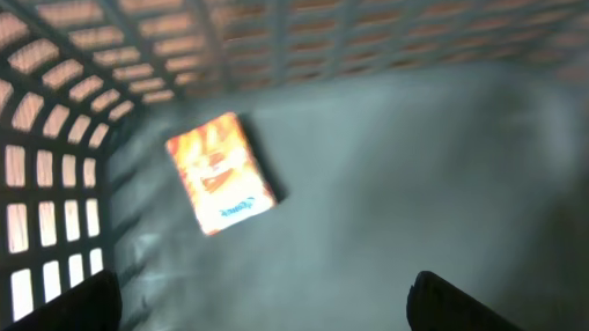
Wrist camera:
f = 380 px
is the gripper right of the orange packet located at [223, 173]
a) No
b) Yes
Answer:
b
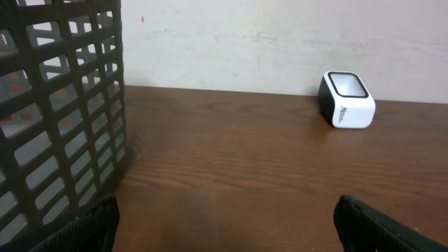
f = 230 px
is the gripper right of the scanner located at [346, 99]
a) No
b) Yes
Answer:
a
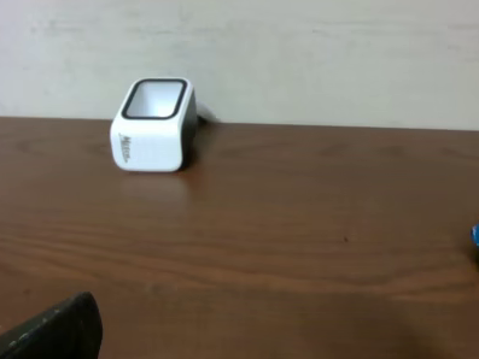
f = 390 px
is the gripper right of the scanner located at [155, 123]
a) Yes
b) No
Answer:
a
